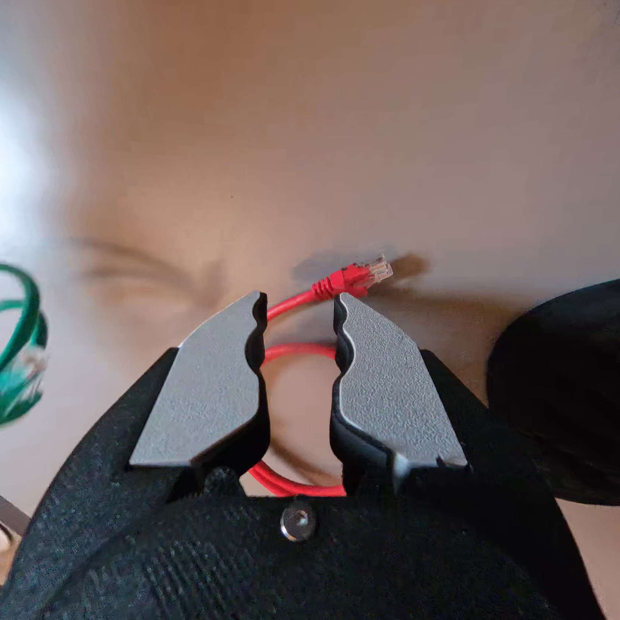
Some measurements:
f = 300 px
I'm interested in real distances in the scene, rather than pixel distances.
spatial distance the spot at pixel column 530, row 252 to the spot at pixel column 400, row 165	0.07 m
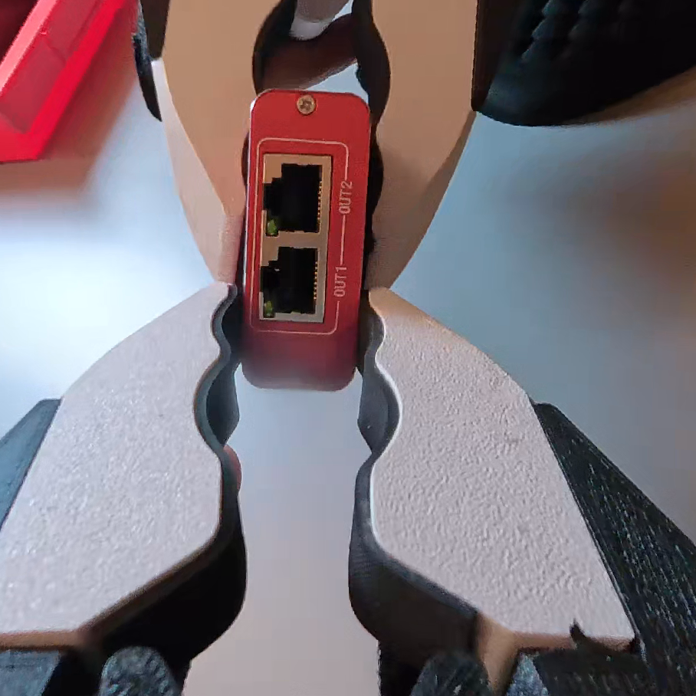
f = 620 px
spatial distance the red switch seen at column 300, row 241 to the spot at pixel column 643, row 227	0.17 m
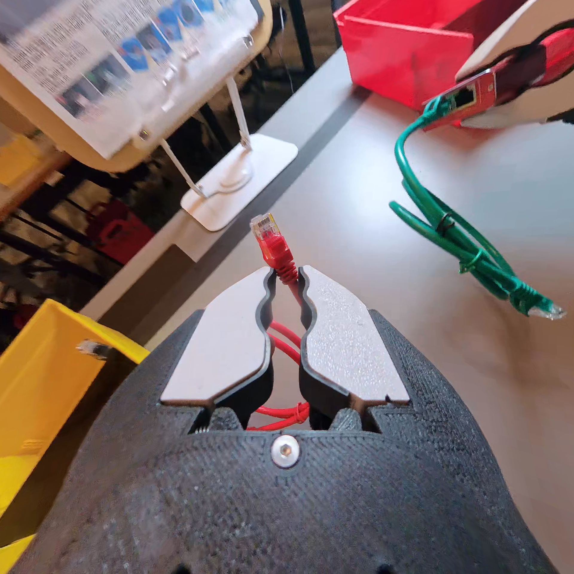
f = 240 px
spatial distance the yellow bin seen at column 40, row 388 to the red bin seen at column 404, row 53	0.67 m
